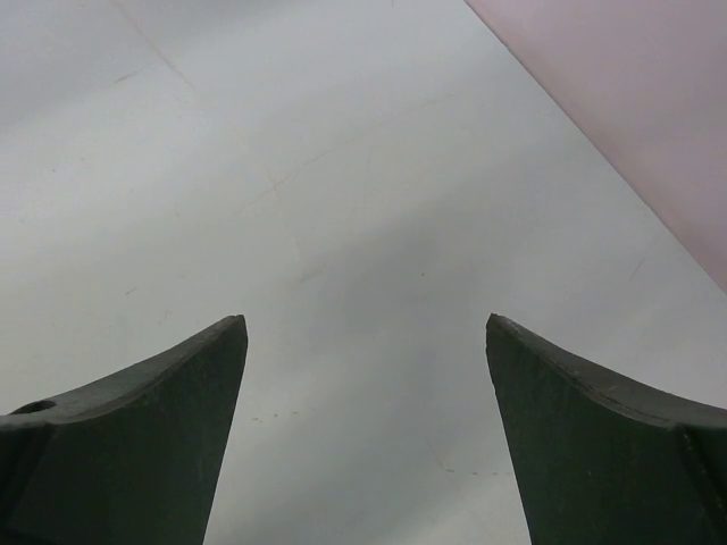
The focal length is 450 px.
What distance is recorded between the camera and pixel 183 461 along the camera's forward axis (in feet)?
0.327

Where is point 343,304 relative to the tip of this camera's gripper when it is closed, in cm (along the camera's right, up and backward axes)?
(-2.1, -0.8, -23.8)

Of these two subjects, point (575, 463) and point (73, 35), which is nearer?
point (575, 463)

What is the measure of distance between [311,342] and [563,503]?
11.69 inches

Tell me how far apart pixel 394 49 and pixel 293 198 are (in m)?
0.220

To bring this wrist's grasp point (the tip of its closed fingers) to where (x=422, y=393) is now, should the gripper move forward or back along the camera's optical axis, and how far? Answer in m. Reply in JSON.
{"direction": "forward", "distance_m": 0.214}

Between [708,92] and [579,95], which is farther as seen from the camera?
[579,95]

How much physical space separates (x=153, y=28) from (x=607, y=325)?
56.2 cm

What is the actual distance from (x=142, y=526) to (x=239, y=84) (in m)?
0.469

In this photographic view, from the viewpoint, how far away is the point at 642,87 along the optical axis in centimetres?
39.6

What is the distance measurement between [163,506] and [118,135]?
44.7 centimetres

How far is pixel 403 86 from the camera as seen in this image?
0.478 meters

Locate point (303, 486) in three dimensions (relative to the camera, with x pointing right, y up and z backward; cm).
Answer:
(-4.9, -16.0, -33.4)

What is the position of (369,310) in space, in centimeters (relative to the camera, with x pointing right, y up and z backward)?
(0.1, -3.0, -38.6)

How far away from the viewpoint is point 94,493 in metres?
0.068

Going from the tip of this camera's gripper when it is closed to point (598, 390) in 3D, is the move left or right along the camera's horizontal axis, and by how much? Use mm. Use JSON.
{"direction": "right", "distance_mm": 45}

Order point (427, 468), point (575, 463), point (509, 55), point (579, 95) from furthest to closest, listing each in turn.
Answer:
point (509, 55) > point (579, 95) > point (427, 468) > point (575, 463)

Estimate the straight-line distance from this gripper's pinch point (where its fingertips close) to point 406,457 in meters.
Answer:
0.234

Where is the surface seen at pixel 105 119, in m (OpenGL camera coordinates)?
(-0.267, 0.158, -0.445)

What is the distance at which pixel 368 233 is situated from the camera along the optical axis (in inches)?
16.27

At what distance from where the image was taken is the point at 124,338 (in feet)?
1.209

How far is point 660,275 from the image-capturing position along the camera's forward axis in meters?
0.412

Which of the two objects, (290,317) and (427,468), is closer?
(427,468)

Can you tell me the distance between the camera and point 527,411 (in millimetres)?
112

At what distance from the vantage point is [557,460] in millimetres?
95

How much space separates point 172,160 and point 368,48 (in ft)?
0.813

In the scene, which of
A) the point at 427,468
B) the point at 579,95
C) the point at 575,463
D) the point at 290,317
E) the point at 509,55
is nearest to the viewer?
the point at 575,463
